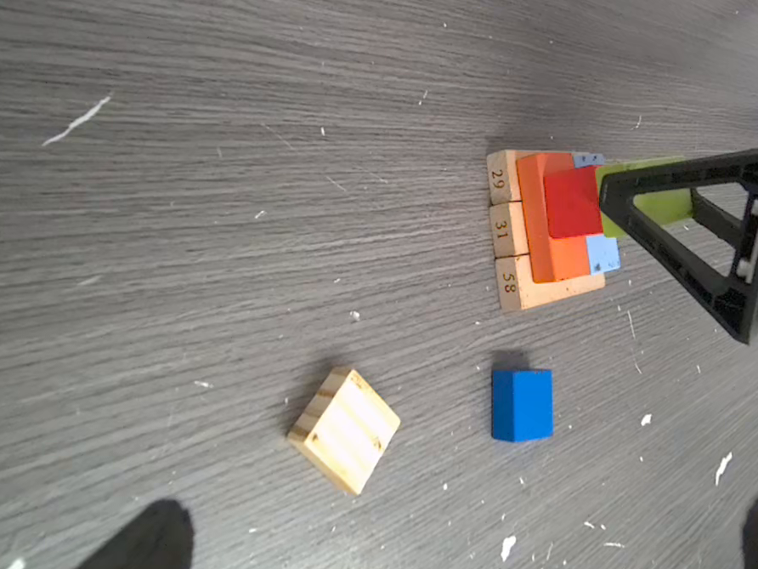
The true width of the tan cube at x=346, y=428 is 3 cm.
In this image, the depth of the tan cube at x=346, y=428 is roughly 20 cm.
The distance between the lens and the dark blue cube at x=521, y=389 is 27 cm.
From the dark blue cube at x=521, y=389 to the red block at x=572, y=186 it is 9 cm.
